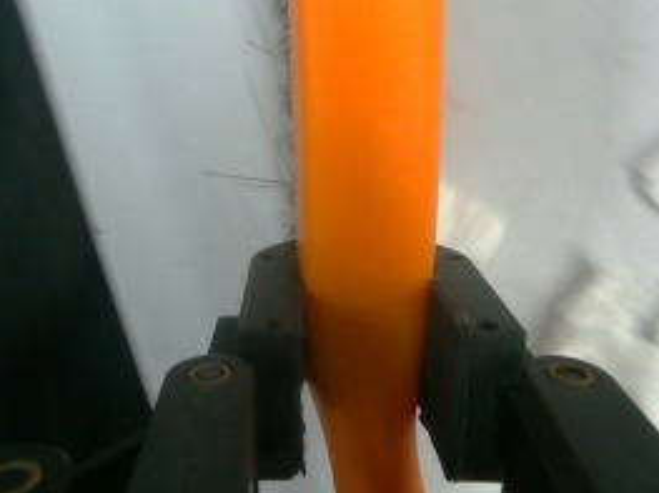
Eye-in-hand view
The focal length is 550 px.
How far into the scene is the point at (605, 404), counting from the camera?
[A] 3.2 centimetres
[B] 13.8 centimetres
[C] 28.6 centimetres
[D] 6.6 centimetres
[D]
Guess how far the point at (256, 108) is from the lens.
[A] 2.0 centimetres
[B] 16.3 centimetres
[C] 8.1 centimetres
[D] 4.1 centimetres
[B]
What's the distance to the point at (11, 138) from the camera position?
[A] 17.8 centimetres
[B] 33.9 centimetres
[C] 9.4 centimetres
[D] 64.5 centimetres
[A]
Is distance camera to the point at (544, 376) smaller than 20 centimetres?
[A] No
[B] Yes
[B]
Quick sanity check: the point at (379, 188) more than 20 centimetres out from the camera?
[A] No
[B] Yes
[A]
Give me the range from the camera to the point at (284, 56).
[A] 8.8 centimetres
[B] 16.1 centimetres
[B]
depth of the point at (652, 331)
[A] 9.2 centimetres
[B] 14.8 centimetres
[B]
